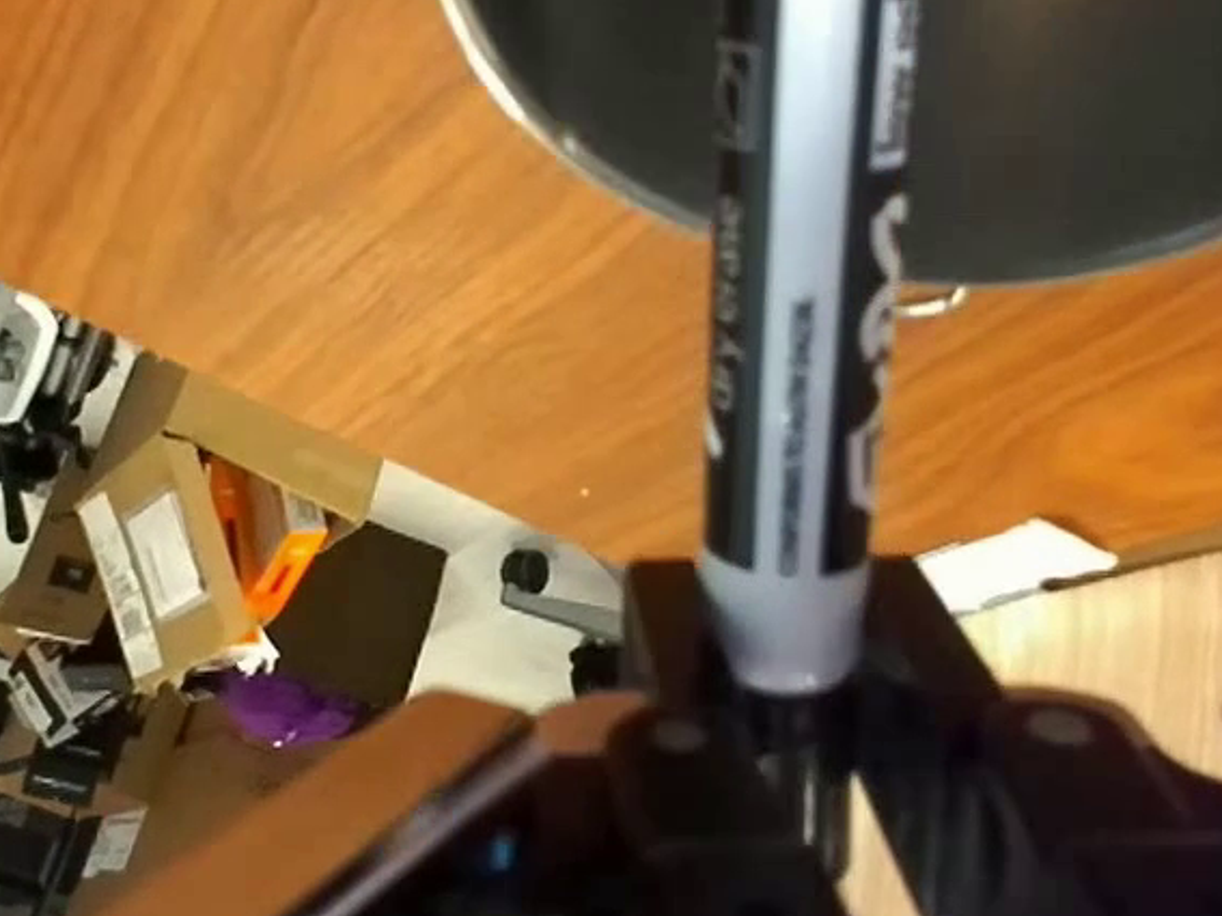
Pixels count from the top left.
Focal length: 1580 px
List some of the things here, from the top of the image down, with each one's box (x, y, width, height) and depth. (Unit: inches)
brown cardboard box: [73, 356, 306, 332]; 63.2 in
purple cloth: [216, 670, 148, 78]; 91.6 in

